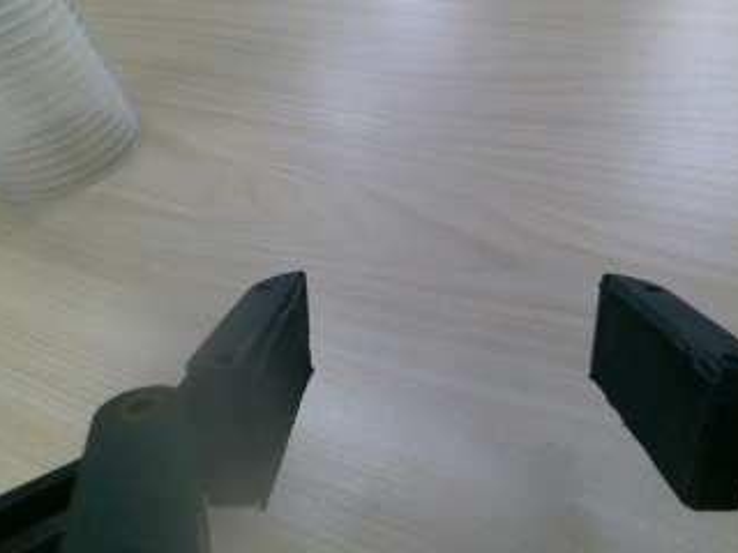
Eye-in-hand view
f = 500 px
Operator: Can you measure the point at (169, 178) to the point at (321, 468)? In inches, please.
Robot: approx. 5.9 in
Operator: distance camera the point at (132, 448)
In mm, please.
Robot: approx. 60 mm
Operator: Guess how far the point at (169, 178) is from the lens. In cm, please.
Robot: approx. 22.5 cm
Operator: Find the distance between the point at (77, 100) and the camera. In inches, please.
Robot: approx. 8.3 in
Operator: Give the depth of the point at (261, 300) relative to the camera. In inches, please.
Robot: approx. 3.5 in
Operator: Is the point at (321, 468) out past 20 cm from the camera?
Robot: no
